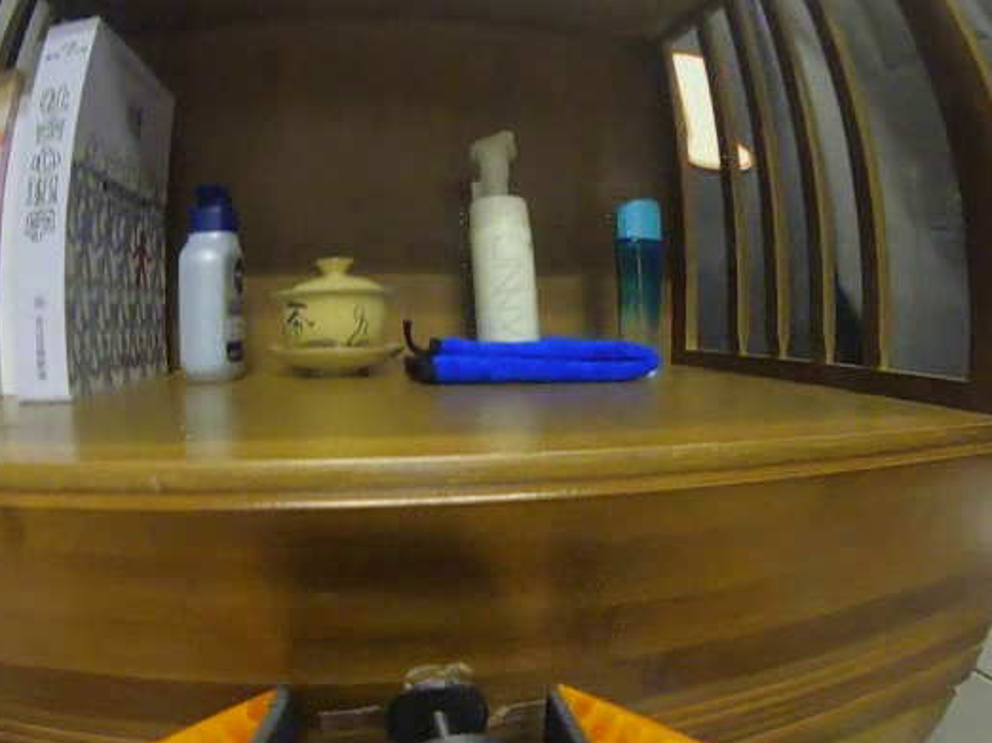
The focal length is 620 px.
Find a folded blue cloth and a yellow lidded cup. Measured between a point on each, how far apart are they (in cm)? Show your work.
Folded blue cloth: pixel (536, 361), depth ≈ 33.0 cm
Yellow lidded cup: pixel (333, 312), depth ≈ 35.7 cm
Difference across the image ≈ 11.9 cm
Depth difference = 35.7 - 33.0 = 2.7 cm
Straight-line distance = √(difference across the image² + depth difference²) = √(11.9² + 2.7²) = 12.2 cm
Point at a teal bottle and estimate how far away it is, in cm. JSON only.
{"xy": [639, 270], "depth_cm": 39.9}
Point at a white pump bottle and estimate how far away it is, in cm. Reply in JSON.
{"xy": [502, 244], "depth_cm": 39.6}
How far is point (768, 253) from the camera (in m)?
0.354
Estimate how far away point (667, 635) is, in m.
0.163
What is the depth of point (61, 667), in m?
0.147
